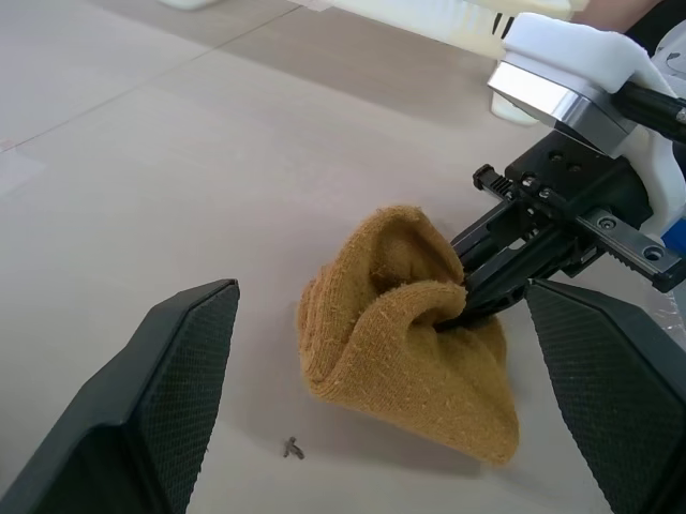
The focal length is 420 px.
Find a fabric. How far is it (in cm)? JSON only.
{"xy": [375, 358], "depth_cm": 13.1}
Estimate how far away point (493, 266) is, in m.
0.178
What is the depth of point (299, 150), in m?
0.285
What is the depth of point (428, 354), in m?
0.146
